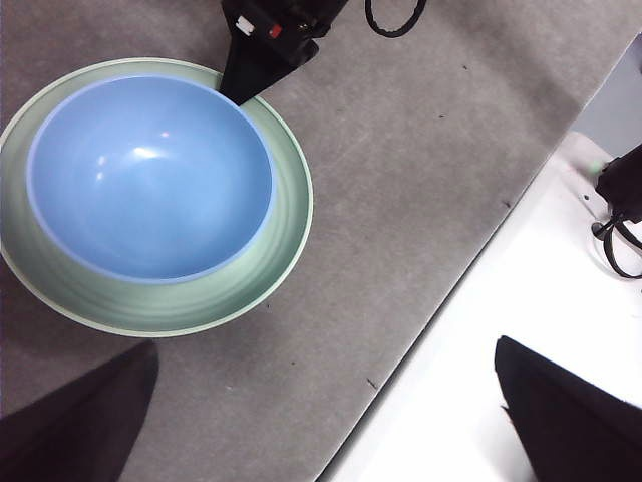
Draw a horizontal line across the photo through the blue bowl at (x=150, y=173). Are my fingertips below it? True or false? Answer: True.
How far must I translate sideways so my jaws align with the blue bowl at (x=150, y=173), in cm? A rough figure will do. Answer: 13 centimeters to the left, roughly.
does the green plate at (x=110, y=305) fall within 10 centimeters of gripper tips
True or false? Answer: false
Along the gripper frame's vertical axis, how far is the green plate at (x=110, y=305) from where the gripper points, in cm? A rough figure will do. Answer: The gripper should go 7 centimeters down.
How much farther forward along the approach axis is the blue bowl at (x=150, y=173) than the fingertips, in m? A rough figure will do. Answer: 0.22 meters from the fingertips.
